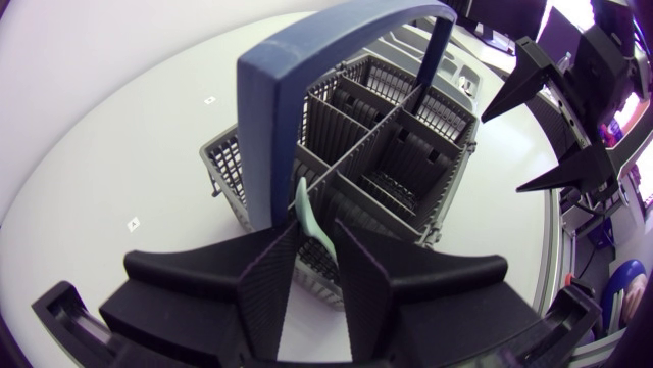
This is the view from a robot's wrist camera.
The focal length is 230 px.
Let me know how far beyond the spot at pixel (262, 208) the basket seen at (408, 153) sits along the viewing direction.
[a] 215 mm [b] 137 mm [c] 88 mm
-> b
camera distance: the spot at pixel (265, 250) less than the spot at pixel (189, 90)?
[a] Yes [b] No
-> a
Estimate the camera's range to the spot at pixel (359, 105).
[a] 223 mm [b] 478 mm
-> a
distance from the spot at pixel (221, 15) to the basket seen at (408, 153)?
[a] 145 mm [b] 299 mm [c] 615 mm [d] 70 mm
-> c
What's the spatial distance between the spot at pixel (212, 26) and the spot at pixel (396, 92)?
[a] 2301 mm [b] 4674 mm [c] 557 mm [d] 1132 mm
-> c
What's the camera's distance to the spot at pixel (212, 26)?
[a] 878 mm [b] 171 mm [c] 295 mm [d] 509 mm
-> d
If you stretched a string from the spot at pixel (262, 208) straight to the spot at pixel (189, 90), how long would it be?
[a] 389 mm [b] 253 mm [c] 600 mm
-> a
Depth estimate for the spot at pixel (221, 15), please.
[a] 509 mm [b] 351 mm
-> a
